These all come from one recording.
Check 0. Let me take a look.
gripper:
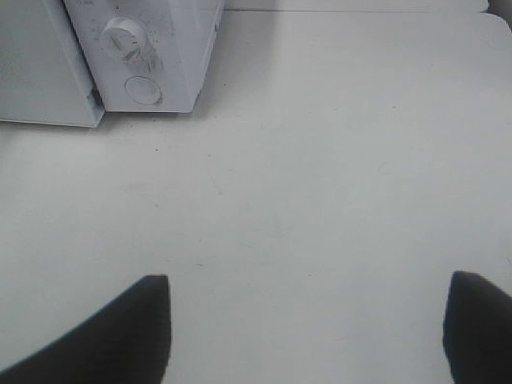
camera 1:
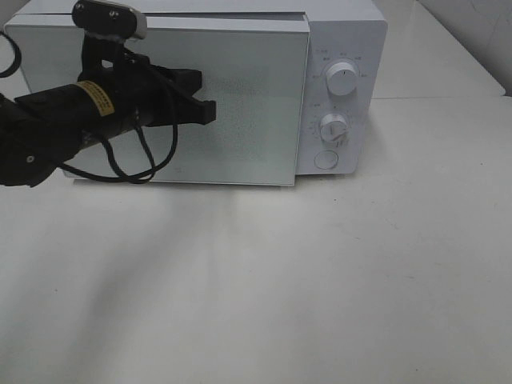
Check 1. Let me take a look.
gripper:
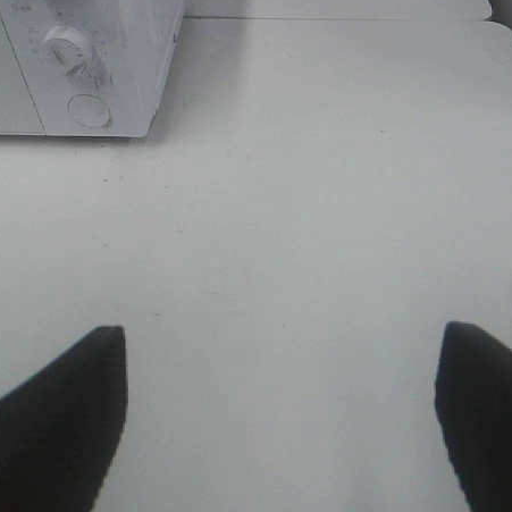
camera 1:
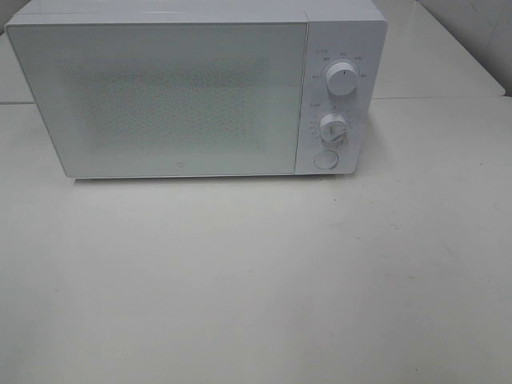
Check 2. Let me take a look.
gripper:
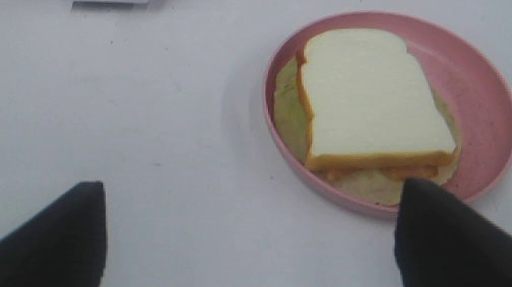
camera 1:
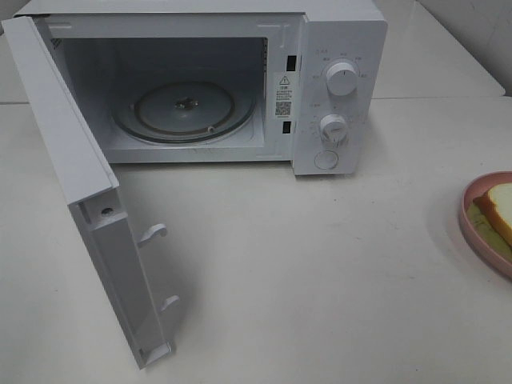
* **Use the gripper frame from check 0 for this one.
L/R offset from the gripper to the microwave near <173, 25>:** left 11.6 cm
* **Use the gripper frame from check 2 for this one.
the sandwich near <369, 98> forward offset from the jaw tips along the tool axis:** 26.1 cm
